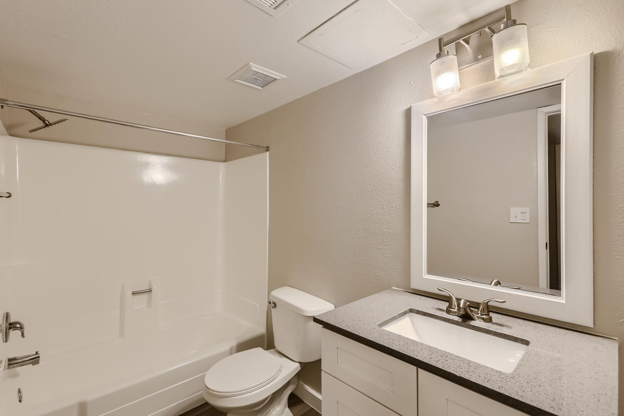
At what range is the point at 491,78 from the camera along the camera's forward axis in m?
1.29

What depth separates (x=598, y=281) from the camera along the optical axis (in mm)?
1021

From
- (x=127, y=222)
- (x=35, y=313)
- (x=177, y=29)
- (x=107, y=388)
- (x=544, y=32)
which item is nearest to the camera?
(x=544, y=32)

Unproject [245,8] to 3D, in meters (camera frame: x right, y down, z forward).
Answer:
(-0.29, -0.86, 1.25)

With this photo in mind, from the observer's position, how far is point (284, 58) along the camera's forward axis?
1.65 meters

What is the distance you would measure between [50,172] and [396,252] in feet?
8.13

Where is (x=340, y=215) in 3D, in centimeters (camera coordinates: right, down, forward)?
(19, 5, 192)

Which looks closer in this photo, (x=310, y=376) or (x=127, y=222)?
(x=310, y=376)

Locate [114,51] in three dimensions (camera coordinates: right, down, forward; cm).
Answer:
(-108, -85, 158)

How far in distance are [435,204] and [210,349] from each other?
1846 millimetres

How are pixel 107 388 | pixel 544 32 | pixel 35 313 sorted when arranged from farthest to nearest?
pixel 35 313 > pixel 107 388 > pixel 544 32

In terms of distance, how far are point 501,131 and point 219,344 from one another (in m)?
2.26

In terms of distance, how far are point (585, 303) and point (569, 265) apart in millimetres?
134

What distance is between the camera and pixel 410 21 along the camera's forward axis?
1.33 metres

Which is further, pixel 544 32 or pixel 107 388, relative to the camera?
pixel 107 388

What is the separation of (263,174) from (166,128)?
1.11m

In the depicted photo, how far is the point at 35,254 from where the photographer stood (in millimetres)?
2047

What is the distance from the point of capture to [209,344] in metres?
2.61

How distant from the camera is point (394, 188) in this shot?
162 cm

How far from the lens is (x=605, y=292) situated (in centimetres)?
101

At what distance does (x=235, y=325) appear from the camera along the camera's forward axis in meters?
2.70

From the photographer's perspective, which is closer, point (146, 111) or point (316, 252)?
point (316, 252)

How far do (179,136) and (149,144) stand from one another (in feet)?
0.95
